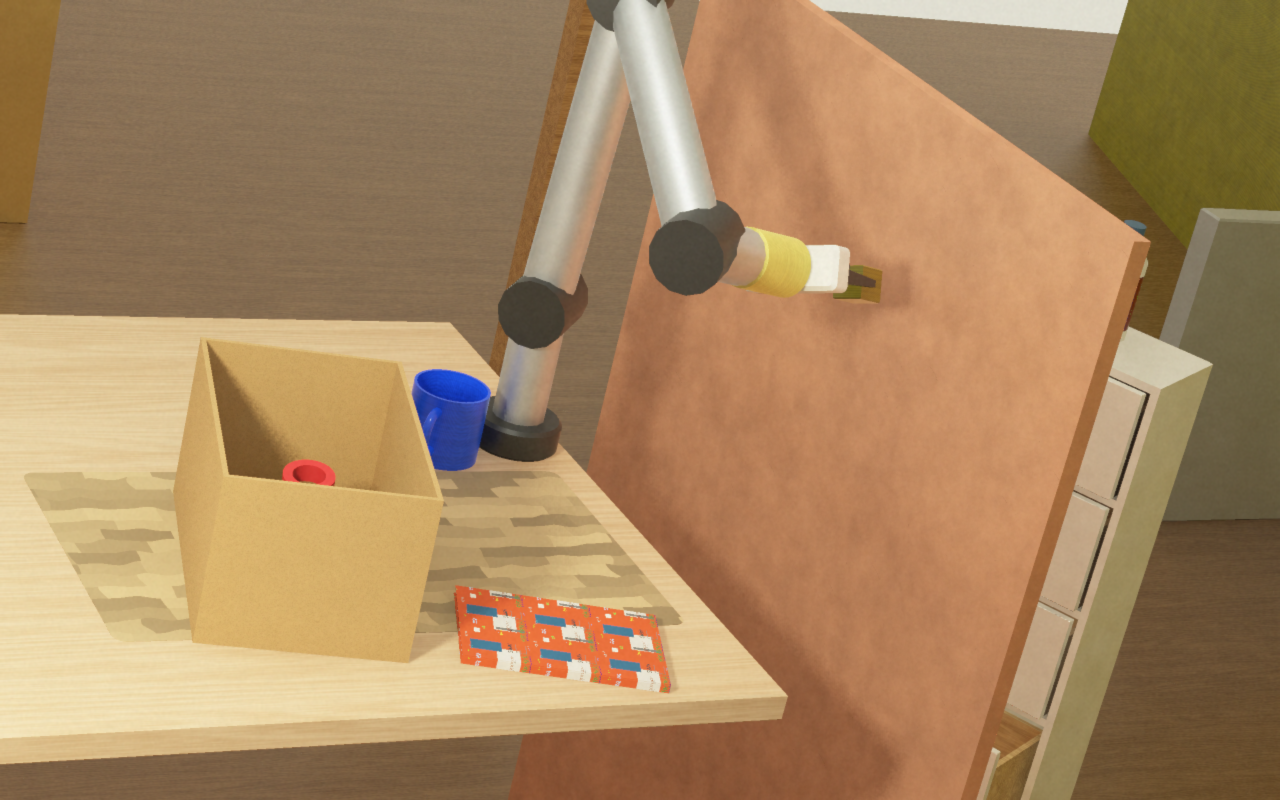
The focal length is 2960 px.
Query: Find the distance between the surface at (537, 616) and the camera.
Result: Roughly 2.85 metres.
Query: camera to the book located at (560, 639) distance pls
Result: Roughly 2.82 metres.
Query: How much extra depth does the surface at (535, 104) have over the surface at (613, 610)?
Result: Roughly 4.14 metres.
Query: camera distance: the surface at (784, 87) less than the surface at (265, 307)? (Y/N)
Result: Y.
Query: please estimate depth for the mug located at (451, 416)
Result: Roughly 3.10 metres.
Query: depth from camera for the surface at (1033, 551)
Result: Roughly 2.90 metres.
